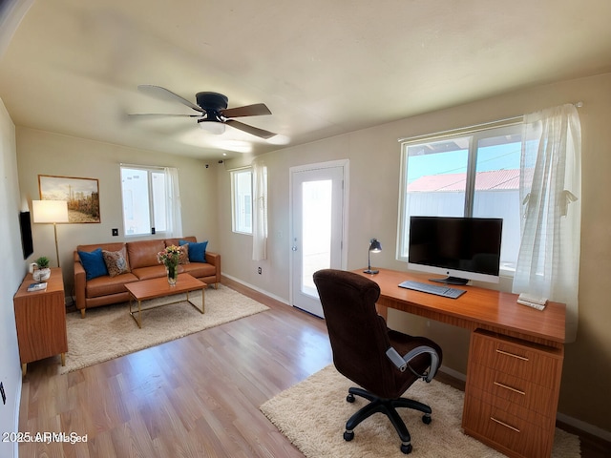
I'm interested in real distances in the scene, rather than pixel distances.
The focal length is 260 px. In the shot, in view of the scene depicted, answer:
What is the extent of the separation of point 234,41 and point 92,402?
2.78 m

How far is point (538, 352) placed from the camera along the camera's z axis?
1465 mm

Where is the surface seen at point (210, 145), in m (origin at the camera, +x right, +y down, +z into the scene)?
(-1.44, -1.27, 3.96)

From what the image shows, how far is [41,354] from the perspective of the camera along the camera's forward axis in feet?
7.78

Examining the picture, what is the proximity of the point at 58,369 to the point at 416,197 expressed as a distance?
380 cm

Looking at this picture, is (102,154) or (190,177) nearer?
(102,154)

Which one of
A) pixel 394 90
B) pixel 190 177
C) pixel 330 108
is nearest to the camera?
pixel 394 90

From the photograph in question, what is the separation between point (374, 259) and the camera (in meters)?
3.03

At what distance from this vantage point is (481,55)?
5.08 ft

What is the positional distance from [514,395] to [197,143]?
170 inches

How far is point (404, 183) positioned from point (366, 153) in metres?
0.59

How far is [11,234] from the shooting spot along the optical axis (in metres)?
2.47

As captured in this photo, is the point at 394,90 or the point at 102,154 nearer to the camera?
the point at 394,90

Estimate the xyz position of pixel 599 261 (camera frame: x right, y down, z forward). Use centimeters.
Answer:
(201, 23, 179)

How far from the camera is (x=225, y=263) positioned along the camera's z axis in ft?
18.6

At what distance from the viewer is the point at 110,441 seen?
170 cm

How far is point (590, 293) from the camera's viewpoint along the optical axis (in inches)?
71.8

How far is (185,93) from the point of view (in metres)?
2.12

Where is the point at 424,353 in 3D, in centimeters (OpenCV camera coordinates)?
(80, 84, 175)

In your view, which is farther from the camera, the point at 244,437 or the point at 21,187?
the point at 21,187

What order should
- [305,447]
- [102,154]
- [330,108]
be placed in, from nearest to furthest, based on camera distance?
1. [305,447]
2. [330,108]
3. [102,154]

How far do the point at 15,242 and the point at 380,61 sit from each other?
12.4 feet

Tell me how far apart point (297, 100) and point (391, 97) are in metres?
0.79
